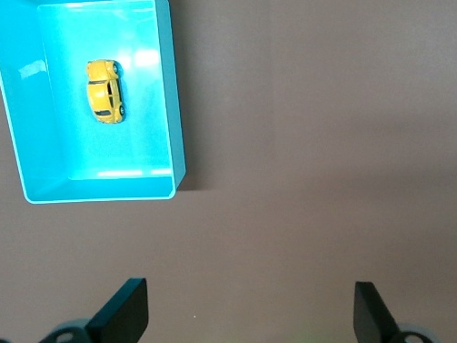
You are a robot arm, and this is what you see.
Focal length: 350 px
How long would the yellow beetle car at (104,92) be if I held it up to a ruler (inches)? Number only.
4.0

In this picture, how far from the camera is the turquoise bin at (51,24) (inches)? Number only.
22.8

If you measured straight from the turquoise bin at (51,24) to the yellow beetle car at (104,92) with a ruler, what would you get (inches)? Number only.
5.9

